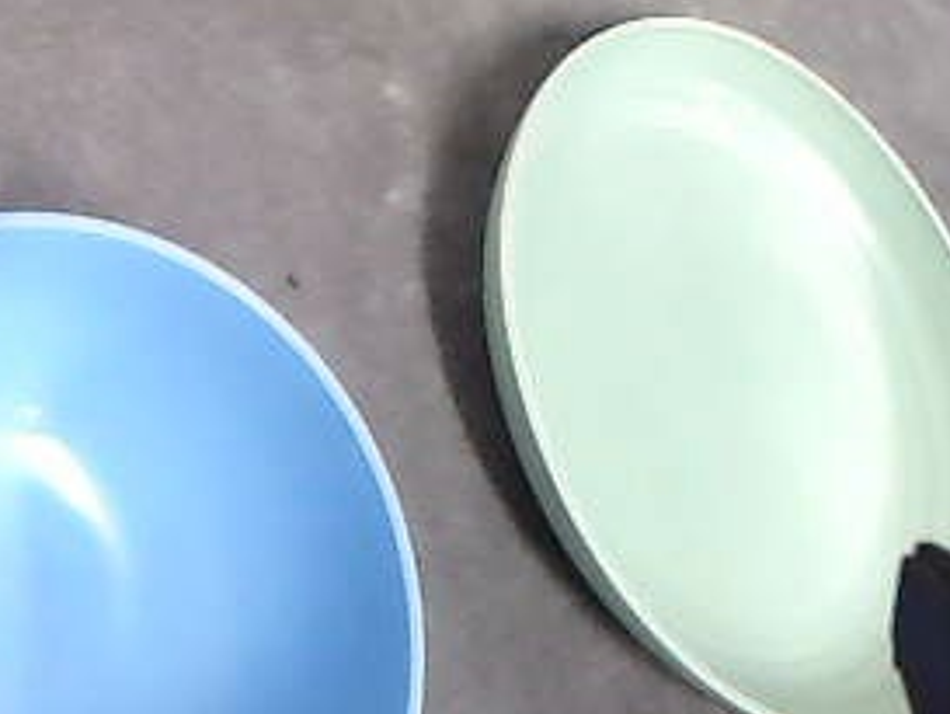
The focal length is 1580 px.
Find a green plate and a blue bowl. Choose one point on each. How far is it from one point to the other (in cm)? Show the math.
Green plate: at (735, 322), depth ≈ 45.5 cm
Blue bowl: at (50, 520), depth ≈ 31.3 cm
Offset in the image plane ≈ 17.6 cm
Depth offset = 45.5 - 31.3 = 14.2 cm
Straight-line distance = √(offset in the image plane² + depth offset²) = √(17.6² + 14.2²) = 22.6 cm
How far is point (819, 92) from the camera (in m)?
0.482
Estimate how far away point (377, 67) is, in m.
0.419
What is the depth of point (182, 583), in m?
0.316
